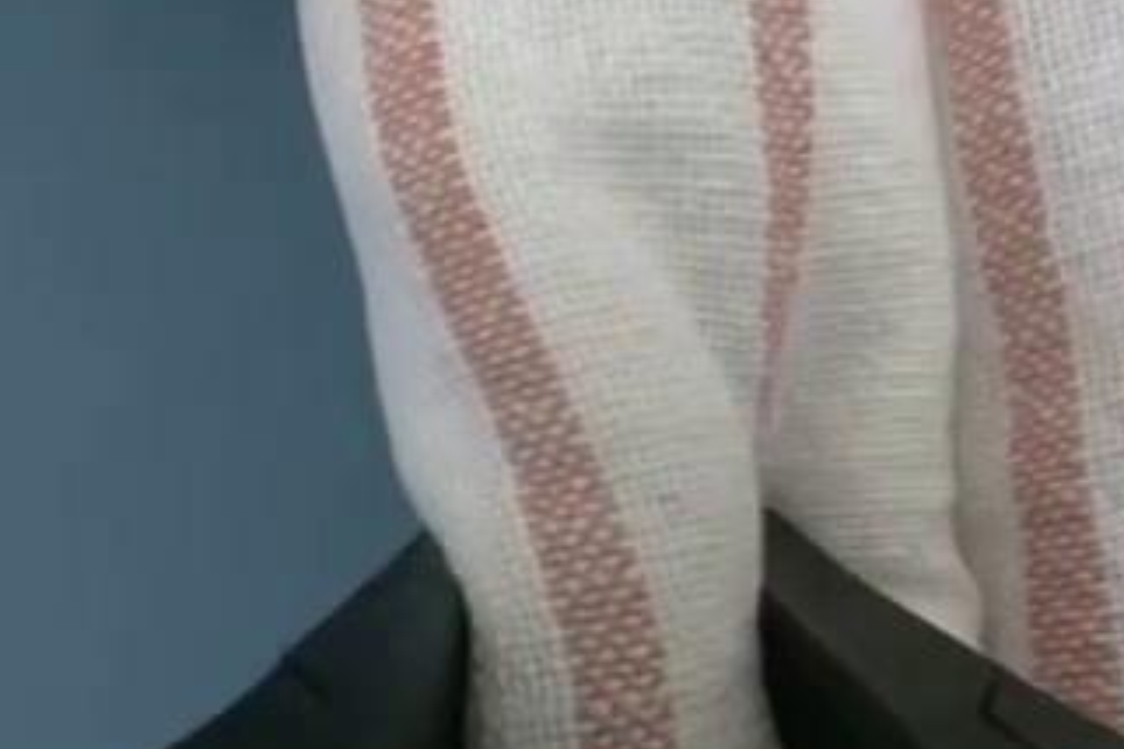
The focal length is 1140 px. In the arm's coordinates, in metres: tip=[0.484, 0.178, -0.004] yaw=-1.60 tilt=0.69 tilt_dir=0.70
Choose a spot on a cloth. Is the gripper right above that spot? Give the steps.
Cloth: pixel (1080, 274)
Spot straight below the gripper: (615, 561)
Gap right in the picture: about 0.041 m
Gap up in the picture: about 0.028 m
Picture right, in the arm's axes = (cos(yaw), sin(yaw)) = (cos(-1.60), sin(-1.60)) = (-0.029, -1.000)
Picture up, in the arm's axes = (-sin(yaw), cos(yaw)) = (1.000, -0.029)
Move = gap right * picture right + gap up * picture up = 0.041 * (-0.029, -1.000) + 0.028 * (1.000, -0.029) = (0.027, -0.042) m
Target = tip + move = (0.484, 0.178) + (0.027, -0.042) = (0.511, 0.136) m
Distance to move = sqrt(0.027^2 + (-0.042)^2) = 0.050 m
Lined up (within 0.02 m)? 0.050 >= 0.02, so no
